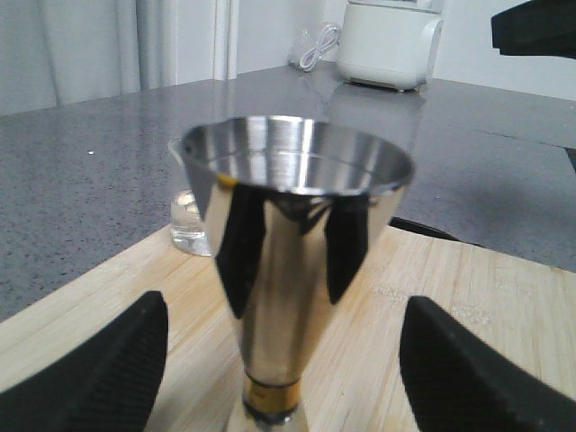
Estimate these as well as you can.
How far are the surface at x=132, y=152 and the surface at x=111, y=133 from each other? Answer in a sentence. Answer: distance from the surface at x=132, y=152 to the surface at x=111, y=133 is roughly 6.7 cm
If I'm looking through this camera, how far away is the surface at x=481, y=215? Answer in a sentence. Answer: Measured from the camera, the surface at x=481, y=215 is 40.8 cm away.
Compared to the surface at x=155, y=234, how much farther from the lens is the surface at x=67, y=27? Answer in a sentence. Answer: Seen from the camera, the surface at x=67, y=27 lies further off than the surface at x=155, y=234 by about 30.7 cm.
I'd like the distance from the camera to the surface at x=265, y=348. Answer in a sentence. Answer: The camera is separated from the surface at x=265, y=348 by 9.6 cm.
